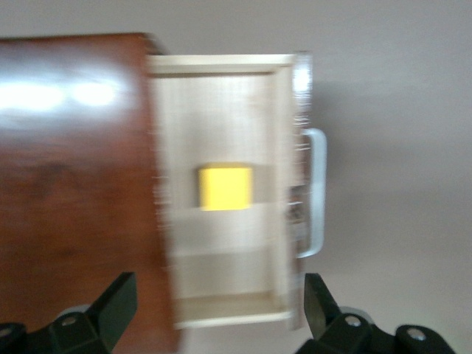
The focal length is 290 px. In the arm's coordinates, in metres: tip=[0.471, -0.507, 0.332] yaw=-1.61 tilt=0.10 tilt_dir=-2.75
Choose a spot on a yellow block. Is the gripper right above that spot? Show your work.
Yellow block: pixel (225, 182)
Going straight down, the gripper lands at: (223, 204)
Error right in the image: about 0.004 m
Error up in the image: about 0.026 m
Image right, in the arm's axes = (cos(yaw), sin(yaw)) = (cos(-1.61), sin(-1.61)) = (-0.039, -0.999)
Image up, in the arm's axes = (-sin(yaw), cos(yaw)) = (0.999, -0.039)
Move = error right * image right + error up * image up = 0.004 * (-0.039, -0.999) + 0.026 * (0.999, -0.039) = (0.026, -0.005) m
Goal = tip + move = (0.471, -0.507) + (0.026, -0.005) = (0.497, -0.512) m
Distance to move = sqrt(0.026^2 + (-0.005)^2) = 0.026 m
Lined up (within 0.02 m)? 0.026 >= 0.02, so no
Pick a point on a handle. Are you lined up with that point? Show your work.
Handle: pixel (317, 187)
Going straight down, the gripper lands at: (223, 204)
Error right in the image: about 0.165 m
Error up in the image: about -0.018 m (measured parallel to the ground, though from here the point appears above the landing spot)
Image right, in the arm's axes = (cos(yaw), sin(yaw)) = (cos(-1.61), sin(-1.61)) = (-0.039, -0.999)
Image up, in the arm's axes = (-sin(yaw), cos(yaw)) = (0.999, -0.039)
Move = error right * image right + error up * image up = 0.165 * (-0.039, -0.999) + (-0.018) * (0.999, -0.039) = (-0.024, -0.164) m
Goal = tip + move = (0.471, -0.507) + (-0.024, -0.164) = (0.447, -0.671) m
Distance to move = sqrt((-0.024)^2 + (-0.164)^2) = 0.166 m
Lined up (within 0.02 m)? 0.166 >= 0.02, so no
